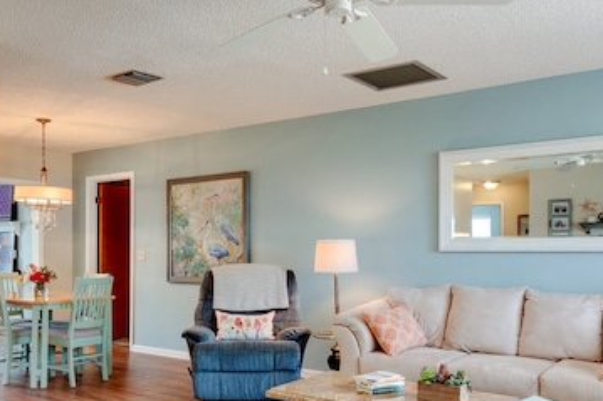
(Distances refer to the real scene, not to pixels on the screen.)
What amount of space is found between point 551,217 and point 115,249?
530cm

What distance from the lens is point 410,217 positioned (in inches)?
201

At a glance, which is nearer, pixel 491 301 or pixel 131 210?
pixel 491 301

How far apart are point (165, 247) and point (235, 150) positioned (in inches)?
55.8

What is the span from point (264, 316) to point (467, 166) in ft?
6.67

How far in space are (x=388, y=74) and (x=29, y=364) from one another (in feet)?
13.1

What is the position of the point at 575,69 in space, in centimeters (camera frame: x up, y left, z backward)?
(90, -190, -439)

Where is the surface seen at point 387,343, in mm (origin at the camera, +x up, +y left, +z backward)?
(-986, -584, -4078)

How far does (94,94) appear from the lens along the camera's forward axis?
477cm

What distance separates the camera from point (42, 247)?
720cm

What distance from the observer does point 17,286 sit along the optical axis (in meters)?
5.64

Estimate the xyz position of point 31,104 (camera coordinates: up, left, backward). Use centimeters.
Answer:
(82, 234, -504)

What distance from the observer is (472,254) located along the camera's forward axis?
480cm

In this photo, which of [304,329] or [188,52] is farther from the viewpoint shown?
[304,329]

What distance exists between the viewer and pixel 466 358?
12.9 ft

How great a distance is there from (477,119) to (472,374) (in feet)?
6.90

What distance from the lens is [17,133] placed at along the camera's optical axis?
20.5 ft

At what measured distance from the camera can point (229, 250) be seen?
20.2 ft

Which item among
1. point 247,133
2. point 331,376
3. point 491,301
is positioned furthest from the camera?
point 247,133

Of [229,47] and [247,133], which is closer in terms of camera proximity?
[229,47]

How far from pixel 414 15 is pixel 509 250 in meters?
2.14

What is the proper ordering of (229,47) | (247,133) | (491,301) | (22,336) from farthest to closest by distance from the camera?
(247,133) > (22,336) > (491,301) > (229,47)

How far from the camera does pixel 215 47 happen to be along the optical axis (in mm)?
3638
